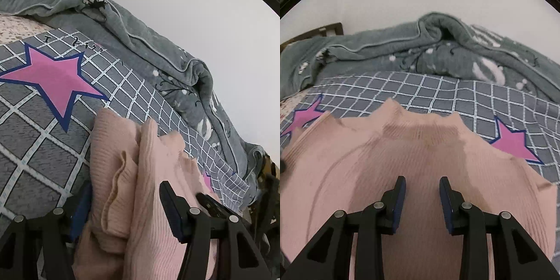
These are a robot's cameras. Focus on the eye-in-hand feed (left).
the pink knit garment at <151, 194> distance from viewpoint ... 10.9 cm
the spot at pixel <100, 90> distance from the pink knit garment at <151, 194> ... 18.5 cm
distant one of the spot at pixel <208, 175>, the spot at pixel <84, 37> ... the spot at pixel <208, 175>
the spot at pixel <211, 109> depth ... 47.9 cm
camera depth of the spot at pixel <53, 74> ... 15.4 cm
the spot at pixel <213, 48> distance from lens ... 61.1 cm
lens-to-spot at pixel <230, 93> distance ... 73.2 cm
